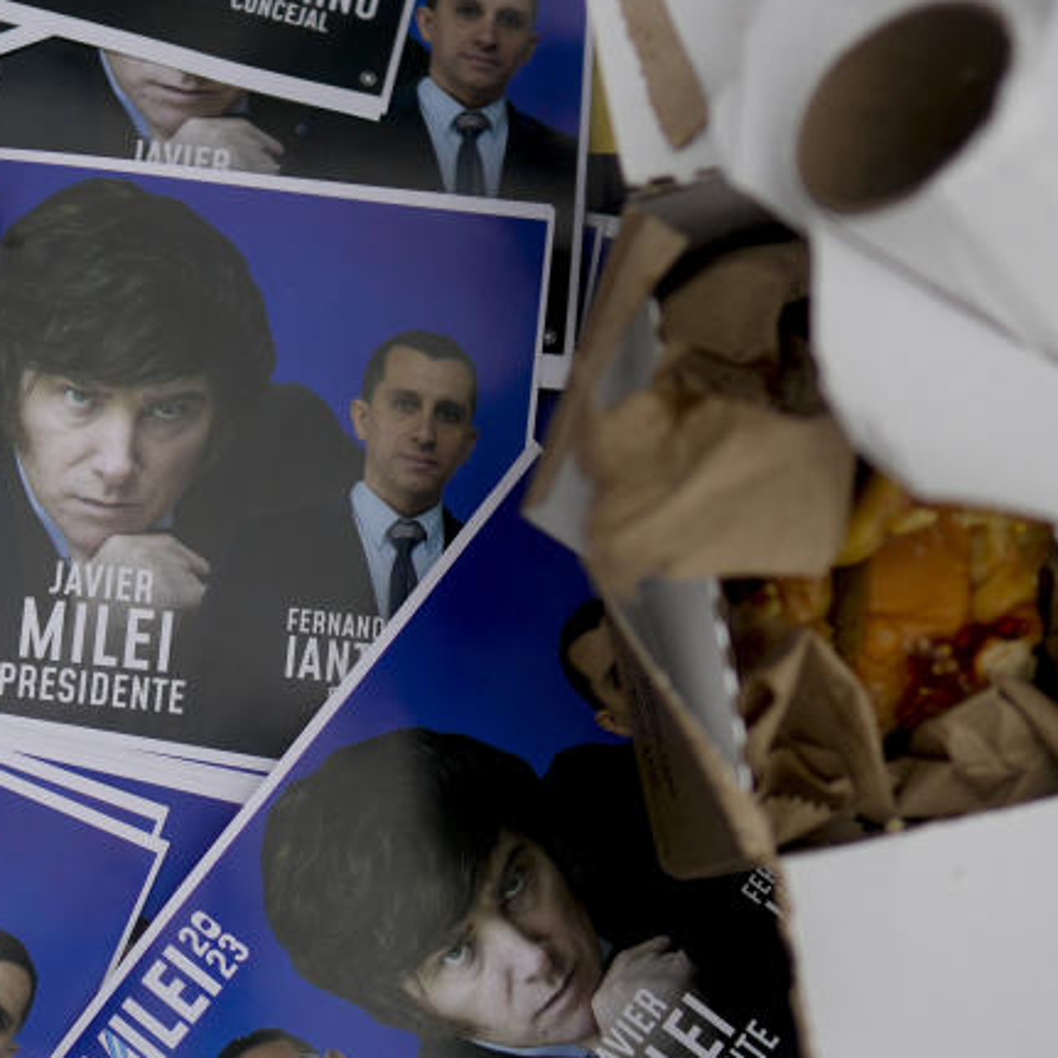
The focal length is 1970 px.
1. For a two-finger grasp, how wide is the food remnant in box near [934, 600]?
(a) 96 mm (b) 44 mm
b
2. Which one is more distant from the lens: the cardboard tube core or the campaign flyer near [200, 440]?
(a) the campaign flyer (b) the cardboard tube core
a
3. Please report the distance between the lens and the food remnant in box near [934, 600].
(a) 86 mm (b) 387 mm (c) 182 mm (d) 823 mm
b
